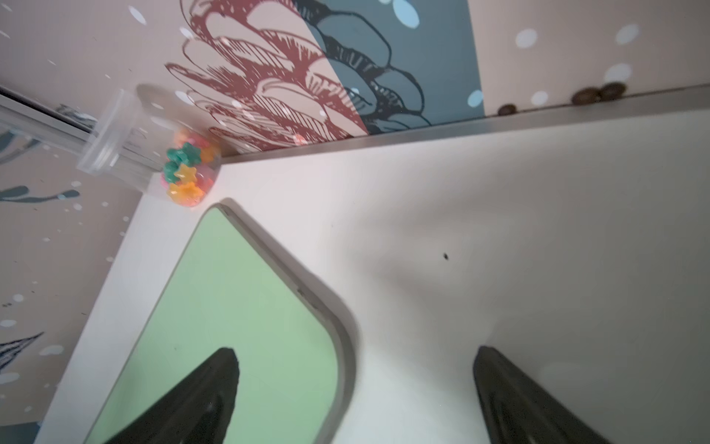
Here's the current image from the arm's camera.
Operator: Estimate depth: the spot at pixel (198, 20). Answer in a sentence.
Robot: The camera sees the spot at pixel (198, 20) at a depth of 17 cm.
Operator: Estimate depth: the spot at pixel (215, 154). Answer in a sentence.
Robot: The spot at pixel (215, 154) sits 29 cm from the camera.
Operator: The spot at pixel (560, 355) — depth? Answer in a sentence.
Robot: The distance between the lens and the spot at pixel (560, 355) is 9 cm.
